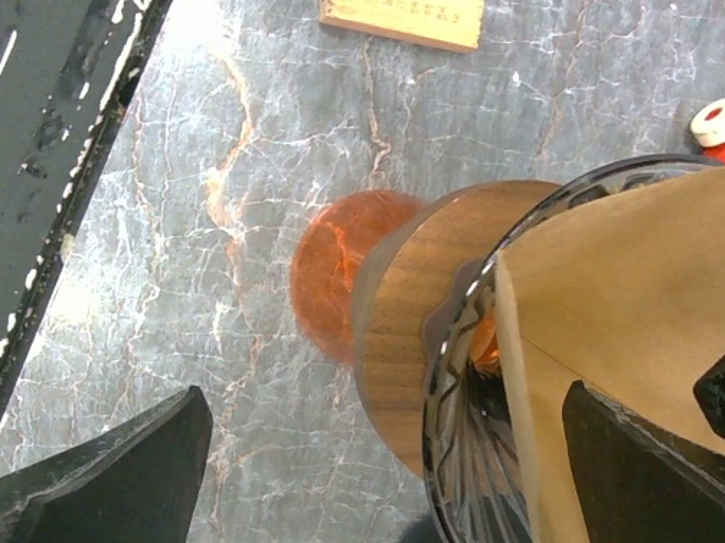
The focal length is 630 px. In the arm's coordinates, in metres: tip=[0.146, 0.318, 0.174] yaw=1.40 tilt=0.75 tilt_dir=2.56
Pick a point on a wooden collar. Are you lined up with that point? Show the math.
Wooden collar: pixel (411, 307)
Where the gripper would land if it went straight down: (349, 368)
Offset right in the picture ≈ 0.016 m
Offset up in the picture ≈ 0.018 m
Picture right, in the arm's axes = (cos(yaw), sin(yaw)) = (cos(1.40), sin(1.40)) = (0.170, 0.985)
Picture up, in the arm's axes = (-sin(yaw), cos(yaw)) = (-0.985, 0.170)
Move = offset right × picture right + offset up × picture up = 0.016 × (0.170, 0.985) + 0.018 × (-0.985, 0.170) = (-0.015, 0.019) m
Target = tip + move = (0.146, 0.318) + (-0.015, 0.019) = (0.131, 0.337) m
Length of the move = √((-0.015)² + 0.019²) = 0.024 m
Lined up (within 0.02 m)? 0.024 ≥ 0.02, so no
